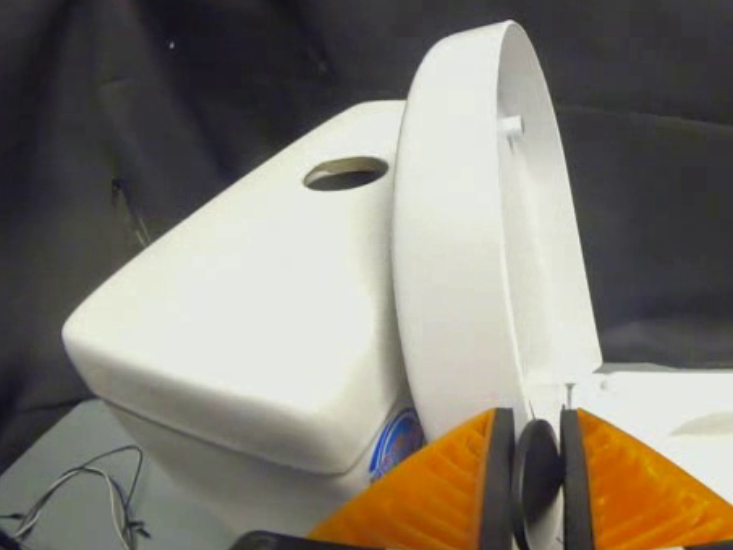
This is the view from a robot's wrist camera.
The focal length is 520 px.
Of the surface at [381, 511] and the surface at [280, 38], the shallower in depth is the surface at [381, 511].
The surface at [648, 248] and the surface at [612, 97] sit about fourteen inches from each other.
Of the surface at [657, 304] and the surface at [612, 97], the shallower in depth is the surface at [612, 97].
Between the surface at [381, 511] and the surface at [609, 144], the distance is thirty-three inches.
